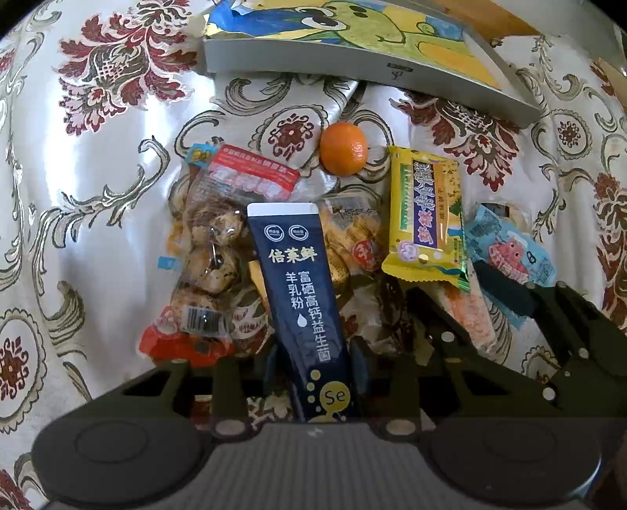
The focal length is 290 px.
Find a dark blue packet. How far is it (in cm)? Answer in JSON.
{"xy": [288, 238], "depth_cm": 15.9}
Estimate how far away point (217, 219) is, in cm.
15.6
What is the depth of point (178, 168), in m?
0.179
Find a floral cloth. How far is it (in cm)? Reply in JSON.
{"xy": [105, 103], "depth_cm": 15.8}
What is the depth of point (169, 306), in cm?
15.3
